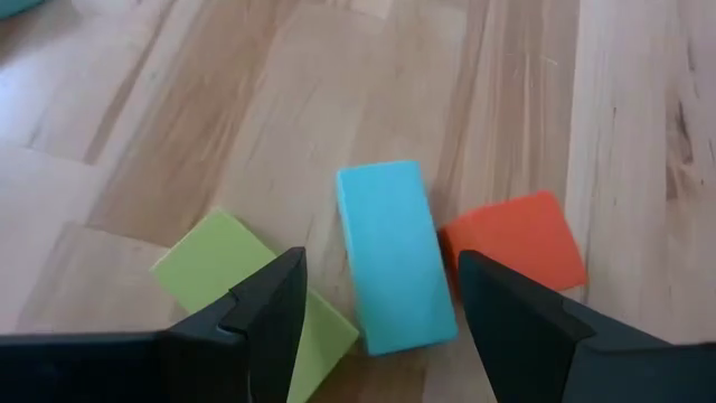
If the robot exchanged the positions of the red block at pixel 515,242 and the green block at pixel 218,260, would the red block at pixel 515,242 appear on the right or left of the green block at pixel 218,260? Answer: Left.
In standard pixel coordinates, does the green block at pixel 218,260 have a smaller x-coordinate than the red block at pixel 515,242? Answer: Yes.
